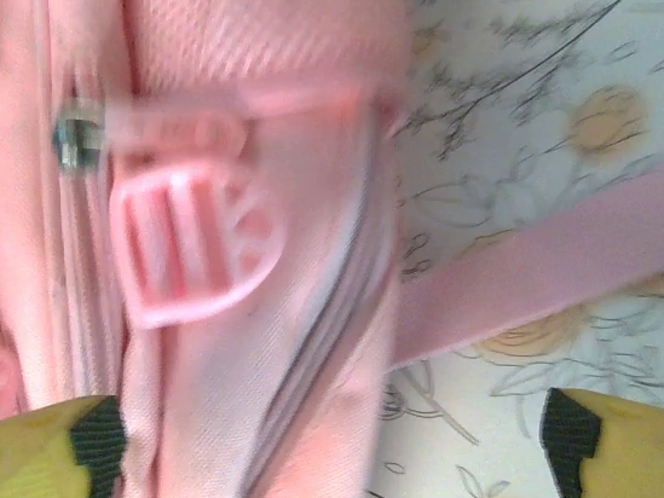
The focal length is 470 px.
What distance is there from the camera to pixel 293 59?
0.346 ft

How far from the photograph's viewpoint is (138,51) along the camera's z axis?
110mm

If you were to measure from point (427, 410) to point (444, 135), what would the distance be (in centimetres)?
9.0

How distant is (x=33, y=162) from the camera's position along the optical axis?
11.0cm

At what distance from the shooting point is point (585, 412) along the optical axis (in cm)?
8.4

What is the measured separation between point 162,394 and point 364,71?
0.303ft

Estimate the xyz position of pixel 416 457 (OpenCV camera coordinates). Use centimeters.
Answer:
(2.7, 6.7, 15.3)

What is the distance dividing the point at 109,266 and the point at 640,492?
111 millimetres

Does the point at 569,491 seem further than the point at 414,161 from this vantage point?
No

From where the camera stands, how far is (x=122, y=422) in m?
0.101

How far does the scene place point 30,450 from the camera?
70 millimetres

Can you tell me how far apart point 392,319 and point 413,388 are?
3.5cm

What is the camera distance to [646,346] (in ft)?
0.411

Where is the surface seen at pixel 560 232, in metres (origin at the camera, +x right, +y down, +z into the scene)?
(0.067, -0.005, 0.138)

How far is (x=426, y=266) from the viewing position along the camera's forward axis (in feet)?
0.516

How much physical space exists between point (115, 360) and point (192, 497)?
4.0 cm

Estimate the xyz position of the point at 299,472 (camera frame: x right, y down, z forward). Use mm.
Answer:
(-9, 64, 137)

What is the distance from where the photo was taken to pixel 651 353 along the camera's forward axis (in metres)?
0.124

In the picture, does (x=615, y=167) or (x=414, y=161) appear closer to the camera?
(x=615, y=167)

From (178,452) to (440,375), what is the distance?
0.081 m

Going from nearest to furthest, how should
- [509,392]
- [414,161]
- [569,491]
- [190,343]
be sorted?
[569,491] < [190,343] < [509,392] < [414,161]

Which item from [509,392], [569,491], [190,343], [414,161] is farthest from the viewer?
[414,161]

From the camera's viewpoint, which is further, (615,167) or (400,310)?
(400,310)
